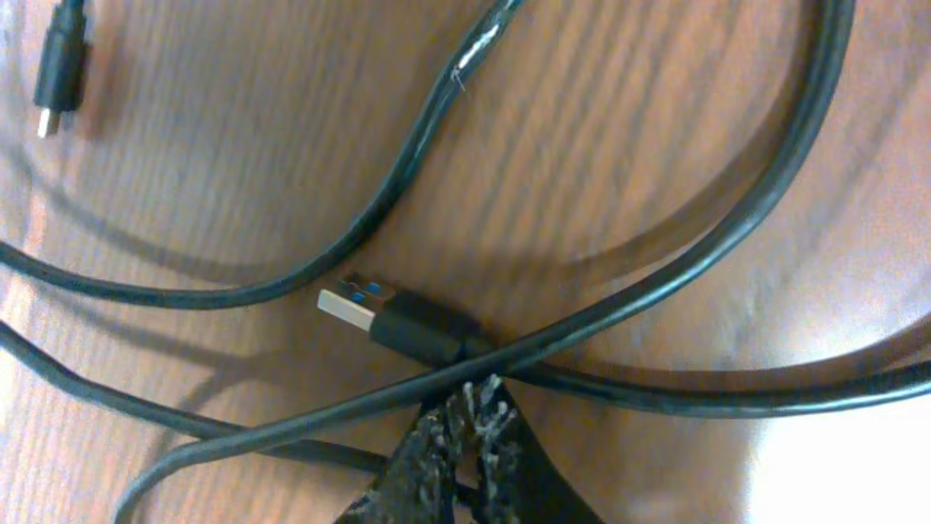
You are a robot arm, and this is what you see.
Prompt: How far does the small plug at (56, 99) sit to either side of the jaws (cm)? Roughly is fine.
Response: 11 centimetres left

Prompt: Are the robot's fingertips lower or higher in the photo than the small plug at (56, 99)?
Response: lower

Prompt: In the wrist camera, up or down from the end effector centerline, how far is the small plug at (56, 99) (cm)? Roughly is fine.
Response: 6 centimetres up

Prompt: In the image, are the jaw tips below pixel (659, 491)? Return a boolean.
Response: false

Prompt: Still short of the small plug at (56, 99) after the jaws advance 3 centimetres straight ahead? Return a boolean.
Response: true

